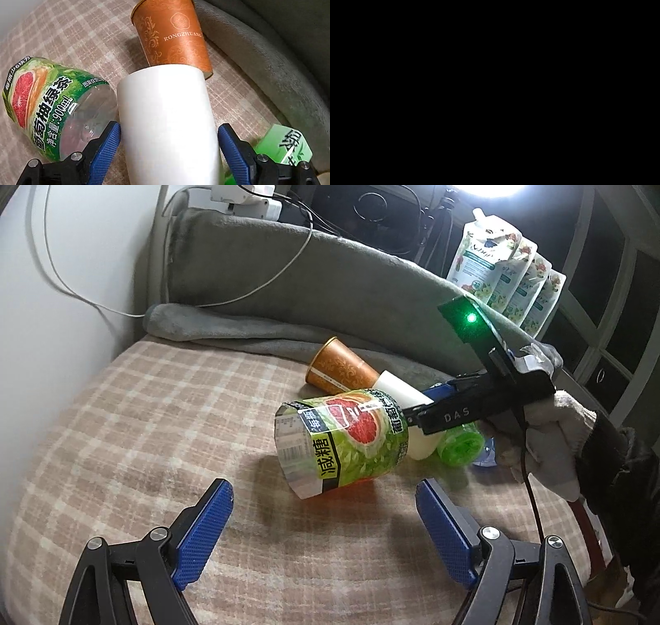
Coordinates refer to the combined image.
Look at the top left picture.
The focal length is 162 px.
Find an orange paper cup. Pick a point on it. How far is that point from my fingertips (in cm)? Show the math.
Where the fingertips would meet: pixel (168, 127), depth ≈ 12.9 cm
Orange paper cup: pixel (172, 33), depth ≈ 12.5 cm
Ahead = object depth - fingertip depth = 12.5 - 12.9 = -0.4 cm
Right of the fingertips ≈ 0.3 cm
Down from the fingertips ≈ -7.7 cm
Straight-line distance = sqrt(ahead^2 + right^2 + down^2) = sqrt((-0.4)^2 + 0.3^2 + (-7.7)^2) = 7.7 cm
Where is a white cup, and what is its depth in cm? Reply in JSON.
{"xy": [170, 137], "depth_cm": 8.5}
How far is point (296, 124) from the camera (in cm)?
13.6
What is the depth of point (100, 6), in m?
0.21
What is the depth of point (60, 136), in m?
0.07
